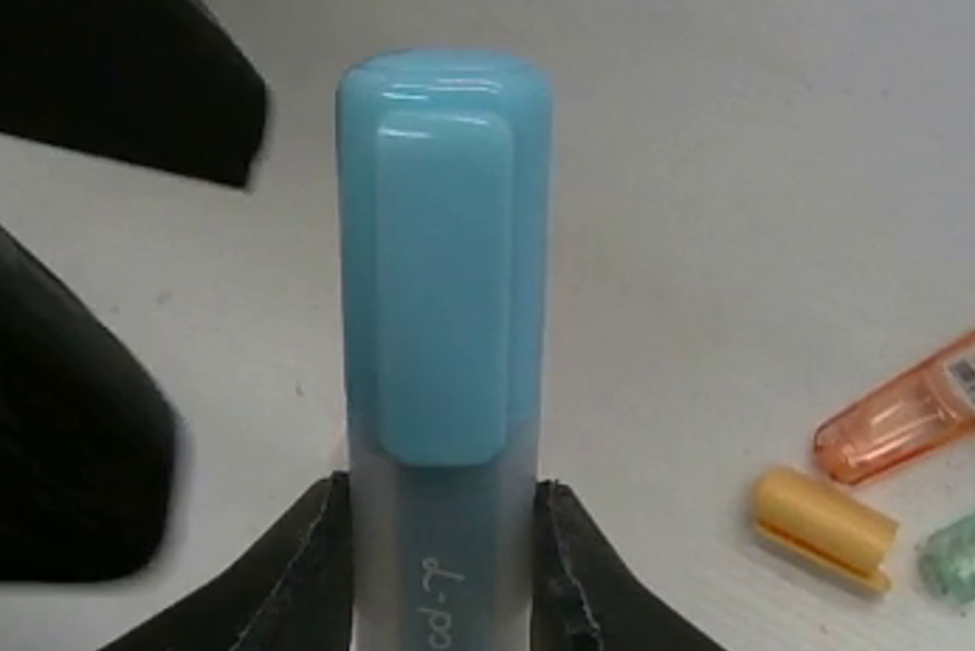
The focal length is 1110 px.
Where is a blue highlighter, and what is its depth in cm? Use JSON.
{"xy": [443, 131], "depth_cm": 11.5}
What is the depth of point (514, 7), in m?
0.41
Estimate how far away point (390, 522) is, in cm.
13.5
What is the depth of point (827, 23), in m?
0.38
